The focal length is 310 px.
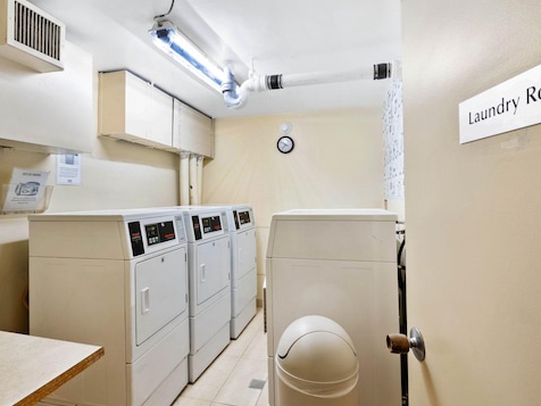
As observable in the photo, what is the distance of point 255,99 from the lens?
337 centimetres

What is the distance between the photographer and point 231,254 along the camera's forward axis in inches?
120

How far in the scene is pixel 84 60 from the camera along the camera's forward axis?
1.94 meters

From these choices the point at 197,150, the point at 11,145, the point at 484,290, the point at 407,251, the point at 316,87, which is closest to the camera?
the point at 484,290

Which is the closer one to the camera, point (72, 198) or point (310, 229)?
point (310, 229)

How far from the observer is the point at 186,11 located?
68.5 inches

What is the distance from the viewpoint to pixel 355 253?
166cm

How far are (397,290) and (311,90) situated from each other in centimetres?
220

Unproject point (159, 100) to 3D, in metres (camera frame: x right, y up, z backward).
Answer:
(-1.05, 0.97, -2.91)

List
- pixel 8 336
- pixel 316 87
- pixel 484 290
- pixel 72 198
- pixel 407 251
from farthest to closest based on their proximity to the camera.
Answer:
1. pixel 316 87
2. pixel 72 198
3. pixel 8 336
4. pixel 407 251
5. pixel 484 290

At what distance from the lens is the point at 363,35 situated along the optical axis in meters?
2.08

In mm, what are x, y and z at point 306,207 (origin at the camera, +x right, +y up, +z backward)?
(443, -60, -3878)

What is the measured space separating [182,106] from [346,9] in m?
2.08

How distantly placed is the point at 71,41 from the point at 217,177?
2.34 metres

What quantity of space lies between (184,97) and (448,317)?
3.14 meters

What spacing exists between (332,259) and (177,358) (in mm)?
1335

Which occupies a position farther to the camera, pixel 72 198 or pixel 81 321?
pixel 72 198

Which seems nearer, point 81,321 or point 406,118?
point 406,118

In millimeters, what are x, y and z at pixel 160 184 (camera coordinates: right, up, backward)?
(-1231, 201, -3429)

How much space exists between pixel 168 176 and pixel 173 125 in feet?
2.27

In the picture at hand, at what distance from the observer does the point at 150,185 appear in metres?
3.24

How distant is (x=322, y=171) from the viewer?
3830 millimetres

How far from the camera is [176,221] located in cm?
228
